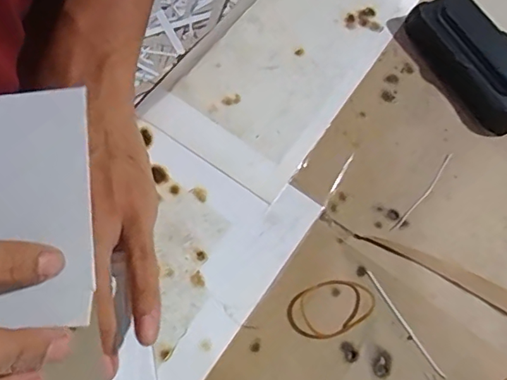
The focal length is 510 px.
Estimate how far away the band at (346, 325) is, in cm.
28.9
